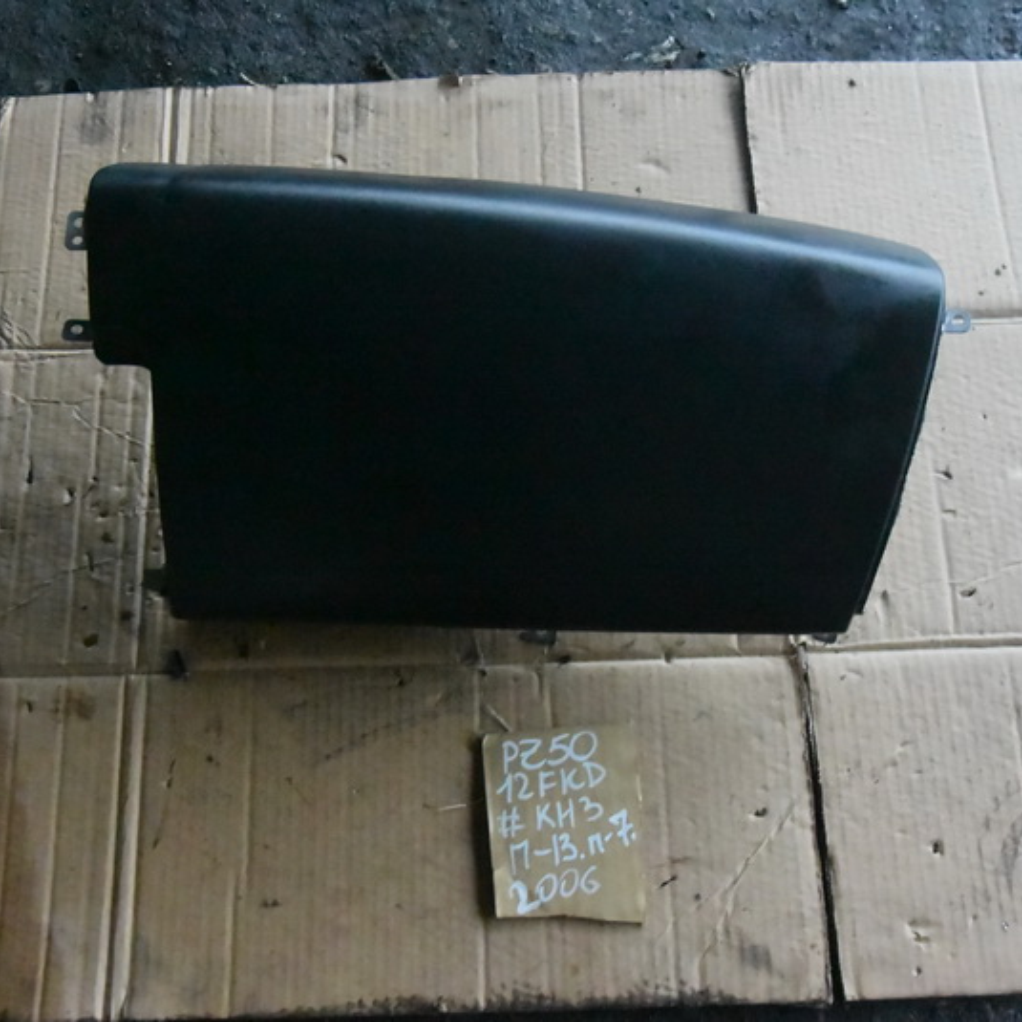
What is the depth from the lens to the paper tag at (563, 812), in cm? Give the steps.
Edges: (563, 729), (563, 918)
Physical span parallel to the image plane ≈ 11.7 cm
Span in the image = 918 − 729 = 189 px
Focal length ≈ 1400 px
Depth = focal length × physical span ÷ span in the image = 1400 × 11.7 ÷ 189 = 86.7 cm
